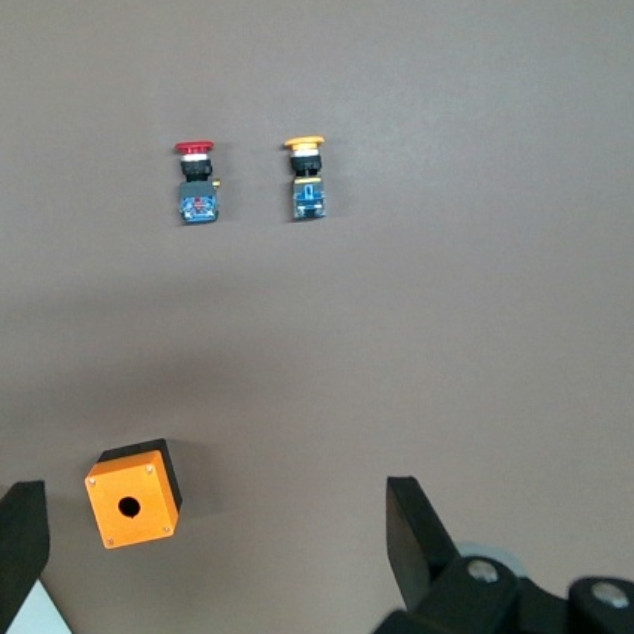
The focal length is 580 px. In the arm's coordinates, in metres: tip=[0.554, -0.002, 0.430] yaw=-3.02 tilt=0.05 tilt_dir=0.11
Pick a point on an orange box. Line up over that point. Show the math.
Orange box: pixel (129, 485)
Spot straight below the gripper: (263, 287)
Gap right in the picture ≈ -0.132 m
Gap up in the picture ≈ -0.186 m
Picture right, in the arm's axes = (cos(yaw), sin(yaw)) = (cos(-3.02), sin(-3.02)) = (-0.993, -0.121)
Picture up, in the arm's axes = (-sin(yaw), cos(yaw)) = (0.121, -0.993)
Move = gap right × picture right + gap up × picture up = -0.132 × (-0.993, -0.121) + (-0.186) × (0.121, -0.993) = (0.109, 0.201) m
Target = tip + move = (0.554, -0.002) + (0.109, 0.201) = (0.663, 0.199) m
Length of the move = √(0.109² + 0.201²) = 0.229 m
Lined up to begin with (within 0.02 m)? 0.229 ≥ 0.02, so no
